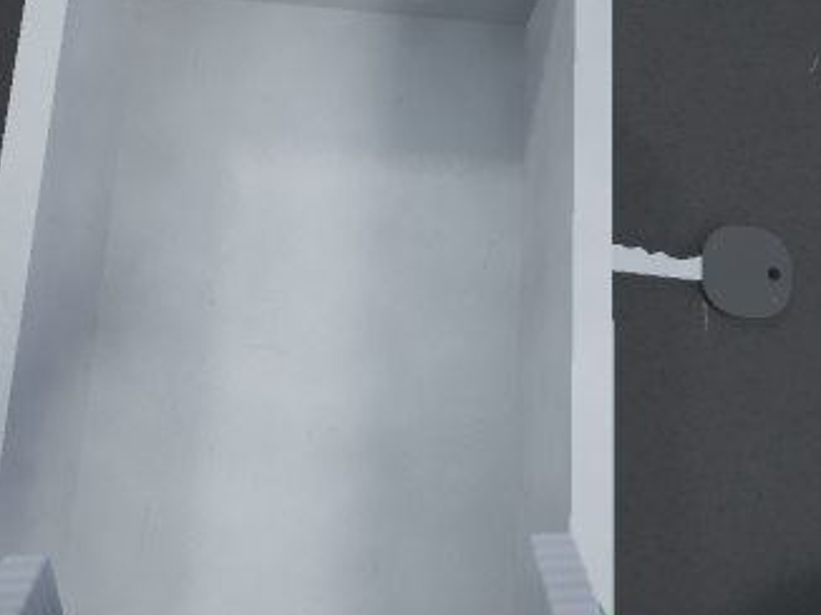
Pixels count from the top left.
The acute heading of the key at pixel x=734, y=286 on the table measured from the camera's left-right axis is 5 deg.
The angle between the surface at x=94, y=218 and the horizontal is 90 deg.
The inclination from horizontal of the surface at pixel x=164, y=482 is 0 deg.
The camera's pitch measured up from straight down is 13 deg.
